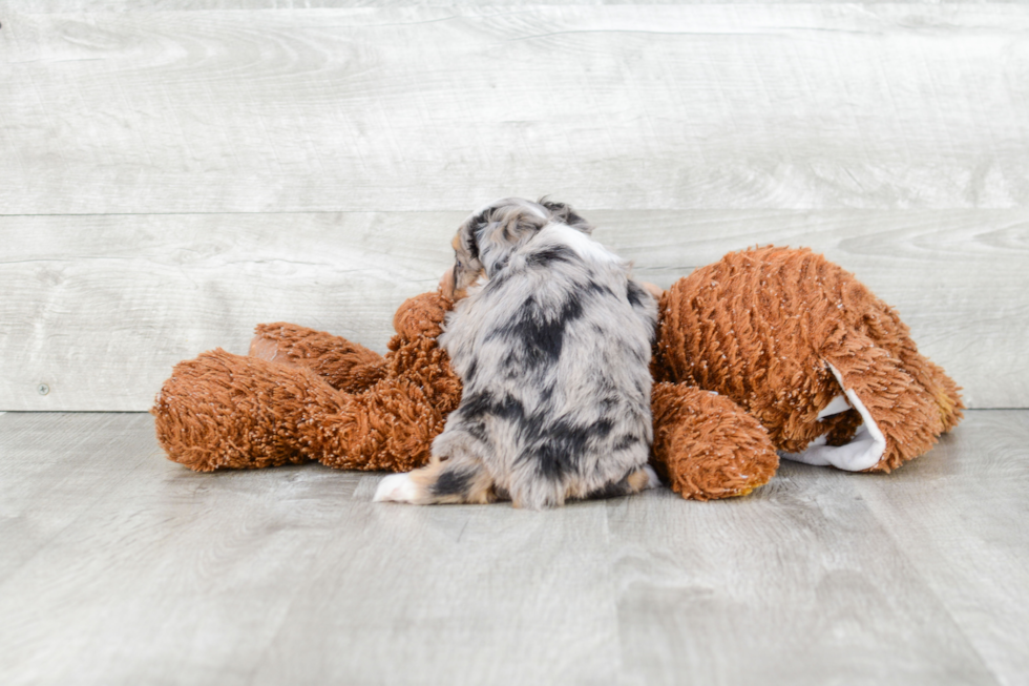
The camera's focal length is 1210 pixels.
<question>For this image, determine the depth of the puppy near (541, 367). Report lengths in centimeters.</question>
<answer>82.2 cm or so.</answer>
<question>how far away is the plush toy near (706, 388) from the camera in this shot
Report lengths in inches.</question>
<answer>Roughly 35.8 in.</answer>
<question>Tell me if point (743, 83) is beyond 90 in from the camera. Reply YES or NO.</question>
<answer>NO.</answer>
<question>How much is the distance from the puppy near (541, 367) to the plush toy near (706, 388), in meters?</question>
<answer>Looks like 0.155 m.</answer>
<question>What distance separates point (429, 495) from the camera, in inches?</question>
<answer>I'd say 33.1 in.</answer>
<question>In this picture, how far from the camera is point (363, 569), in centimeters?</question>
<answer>Approximately 74.8 cm.</answer>
